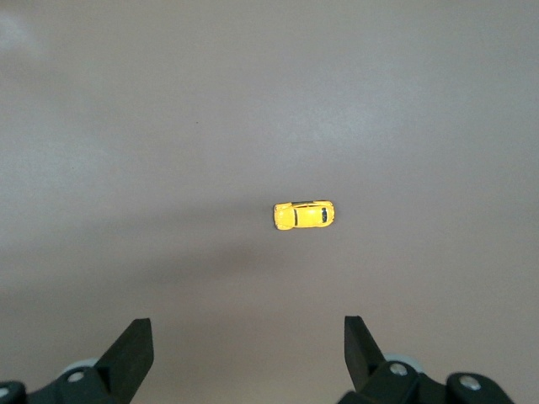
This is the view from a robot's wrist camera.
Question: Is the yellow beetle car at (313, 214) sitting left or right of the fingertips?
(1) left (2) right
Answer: (2) right

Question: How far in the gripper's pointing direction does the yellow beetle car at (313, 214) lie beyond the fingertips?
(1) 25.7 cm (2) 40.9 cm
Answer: (2) 40.9 cm

